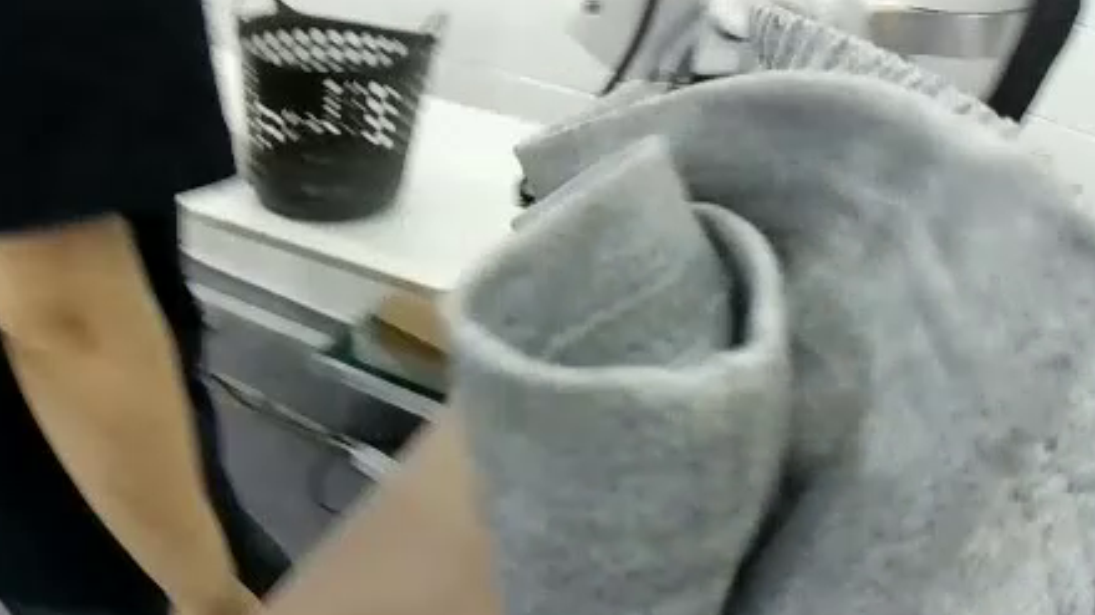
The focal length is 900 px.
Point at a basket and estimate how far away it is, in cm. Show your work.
Location: (332, 83)
Edges: (245, 93), (414, 126)
Span in the image = √((414 − 245)² + (126 − 93)²) = 172 px
Actual span ≈ 19.1 cm
Distance = focal length × actual span / span in the image = 900 × 19.1 / 172 = 99.9 cm
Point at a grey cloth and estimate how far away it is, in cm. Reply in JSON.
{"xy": [712, 476], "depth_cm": 7.0}
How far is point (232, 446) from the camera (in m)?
1.89
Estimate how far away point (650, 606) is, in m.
0.07
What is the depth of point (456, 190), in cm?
115.0
